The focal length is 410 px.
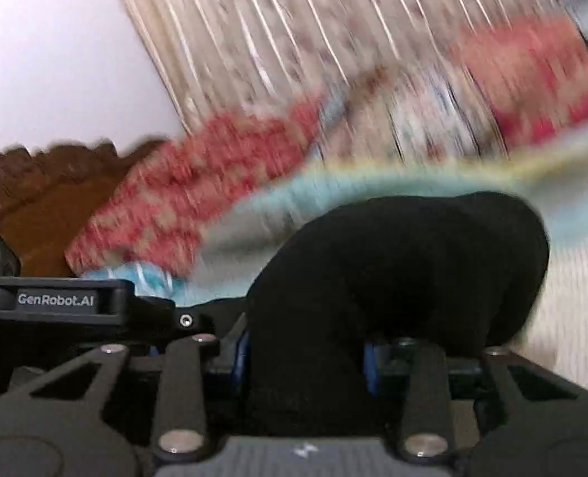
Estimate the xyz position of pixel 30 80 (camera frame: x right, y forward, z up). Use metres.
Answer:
(-0.936, 1.175, 0.548)

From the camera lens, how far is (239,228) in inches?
38.10

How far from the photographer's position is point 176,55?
1556mm

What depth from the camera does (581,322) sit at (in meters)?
0.28

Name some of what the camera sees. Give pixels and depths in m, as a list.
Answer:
- carved wooden headboard (34, 179): 1.040 m
- black pants (396, 268): 0.121 m

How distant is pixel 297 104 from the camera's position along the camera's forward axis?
3.905 ft

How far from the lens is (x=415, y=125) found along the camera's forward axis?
0.71 metres

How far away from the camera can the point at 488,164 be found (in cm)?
60.0

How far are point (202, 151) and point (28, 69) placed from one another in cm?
74.7

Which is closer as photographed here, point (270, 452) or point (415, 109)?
point (270, 452)

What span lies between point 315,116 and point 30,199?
84.8 cm

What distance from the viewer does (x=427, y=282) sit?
11.9cm

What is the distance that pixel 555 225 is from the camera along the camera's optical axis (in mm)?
414

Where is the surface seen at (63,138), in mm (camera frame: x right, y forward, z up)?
(-807, 1264, 342)

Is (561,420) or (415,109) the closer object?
(561,420)

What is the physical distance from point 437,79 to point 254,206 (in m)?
0.50

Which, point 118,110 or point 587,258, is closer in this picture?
point 587,258

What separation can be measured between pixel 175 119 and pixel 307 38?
0.66 metres
